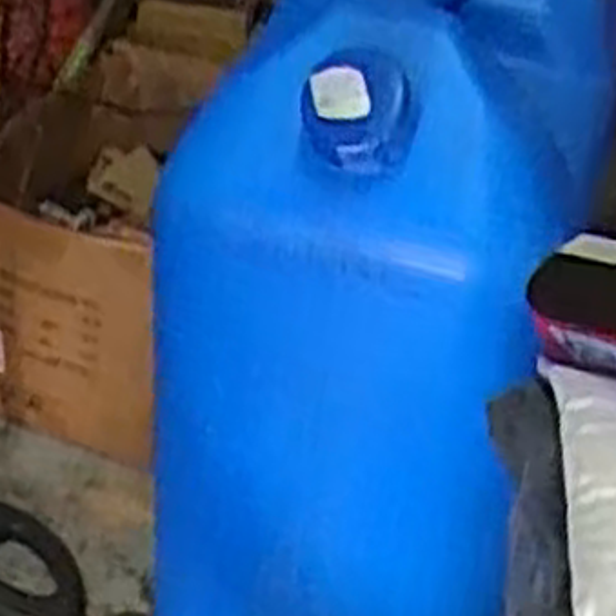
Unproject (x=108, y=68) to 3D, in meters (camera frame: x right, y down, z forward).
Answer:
(-0.333, -0.399, 2.393)

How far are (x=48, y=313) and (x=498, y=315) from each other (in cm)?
159.5

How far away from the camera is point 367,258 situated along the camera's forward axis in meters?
0.55

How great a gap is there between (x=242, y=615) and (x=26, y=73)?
2.31m

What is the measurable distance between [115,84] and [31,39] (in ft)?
1.58

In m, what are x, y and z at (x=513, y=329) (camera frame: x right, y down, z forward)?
(0.075, 0.008, 0.535)

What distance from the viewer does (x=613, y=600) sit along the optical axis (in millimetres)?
351

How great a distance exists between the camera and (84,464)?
85.50 inches

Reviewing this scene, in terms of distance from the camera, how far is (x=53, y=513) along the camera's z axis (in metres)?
2.16

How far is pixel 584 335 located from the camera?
0.45 meters

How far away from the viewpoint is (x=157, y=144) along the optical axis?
233.3 centimetres

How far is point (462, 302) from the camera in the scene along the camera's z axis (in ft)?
1.77

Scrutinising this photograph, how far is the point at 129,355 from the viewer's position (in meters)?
2.01

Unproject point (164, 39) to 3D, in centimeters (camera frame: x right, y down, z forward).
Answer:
(-23.7, -44.2, 237.3)

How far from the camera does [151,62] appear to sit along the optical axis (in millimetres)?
2348

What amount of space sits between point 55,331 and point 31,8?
82.7 cm

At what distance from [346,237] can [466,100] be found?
2.89 inches
